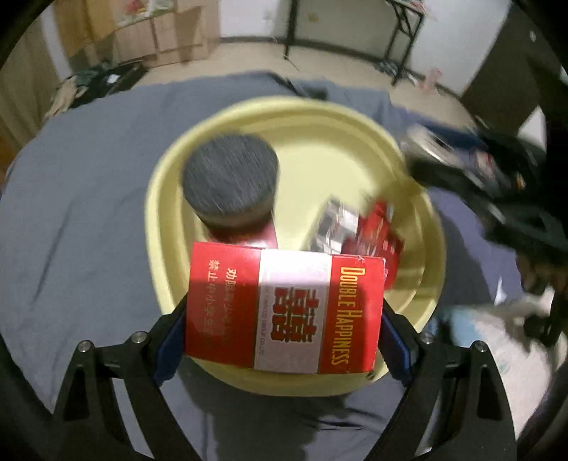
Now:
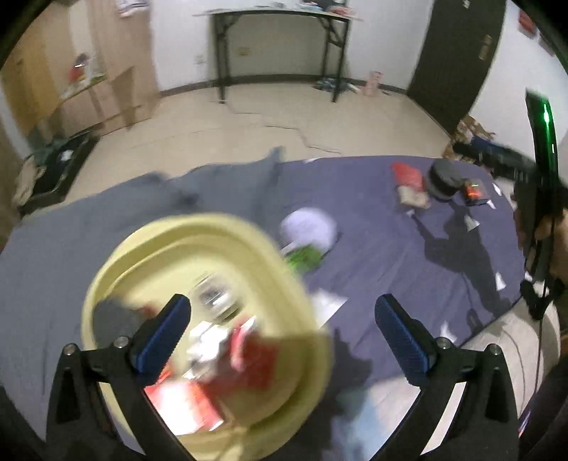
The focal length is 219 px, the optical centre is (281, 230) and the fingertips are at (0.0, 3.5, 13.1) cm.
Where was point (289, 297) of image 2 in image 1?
[415, 200]
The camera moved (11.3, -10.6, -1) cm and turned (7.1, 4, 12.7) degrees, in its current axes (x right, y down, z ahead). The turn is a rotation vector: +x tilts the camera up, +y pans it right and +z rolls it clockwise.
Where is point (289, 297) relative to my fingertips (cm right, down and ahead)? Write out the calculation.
In image 1: (415, 200)
Lens distortion: too large to triangulate
Estimated depth ≈ 21.4 cm
Right of the camera ≈ 0.8 cm
Down from the camera ≈ 6.8 cm
From the fingertips = (right, down, depth) − fingertips = (0.8, 6.8, 21.4) − (0.0, 3.5, 13.1) = (0.8, 3.3, 8.3) cm
Between the fingers? no
